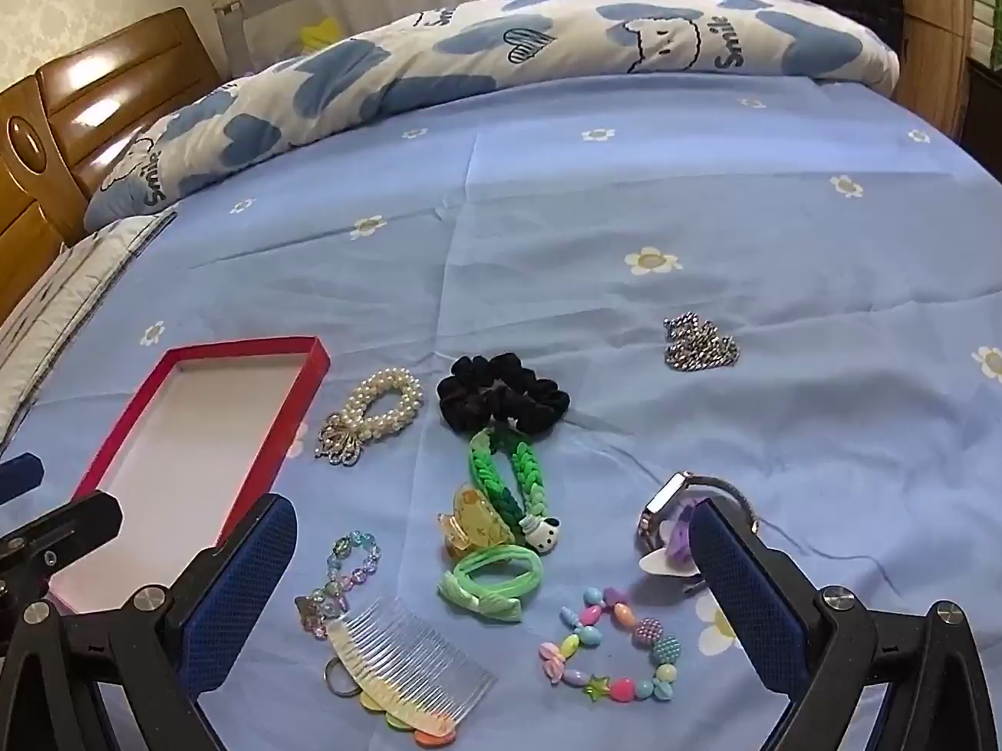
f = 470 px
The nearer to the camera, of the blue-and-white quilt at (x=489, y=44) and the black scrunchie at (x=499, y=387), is the black scrunchie.
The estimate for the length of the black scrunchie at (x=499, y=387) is 9 cm.
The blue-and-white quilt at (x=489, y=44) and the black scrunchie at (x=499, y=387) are 77 cm apart.
